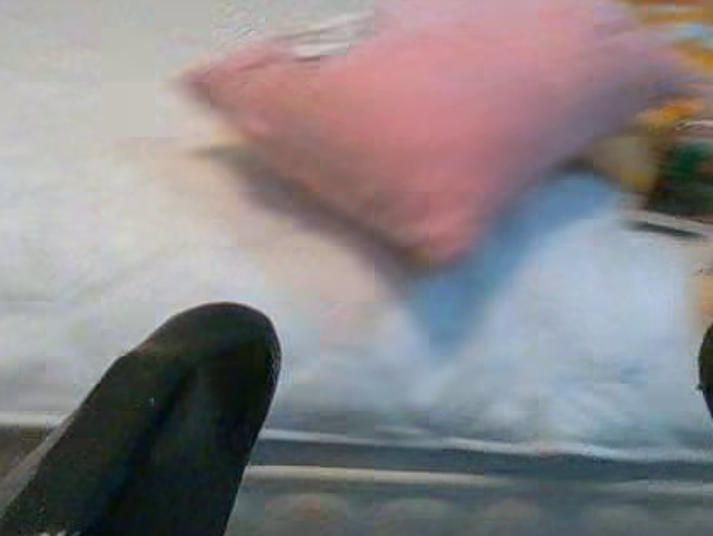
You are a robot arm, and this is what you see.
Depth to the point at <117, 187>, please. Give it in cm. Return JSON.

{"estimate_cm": 51.9}

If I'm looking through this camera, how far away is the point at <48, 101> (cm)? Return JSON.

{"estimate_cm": 63.9}

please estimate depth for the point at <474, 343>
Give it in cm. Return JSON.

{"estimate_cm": 43.7}

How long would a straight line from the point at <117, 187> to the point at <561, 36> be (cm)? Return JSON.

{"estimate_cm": 33.7}

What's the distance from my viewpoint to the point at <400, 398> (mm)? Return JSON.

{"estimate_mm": 416}

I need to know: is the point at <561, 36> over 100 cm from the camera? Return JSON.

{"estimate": false}

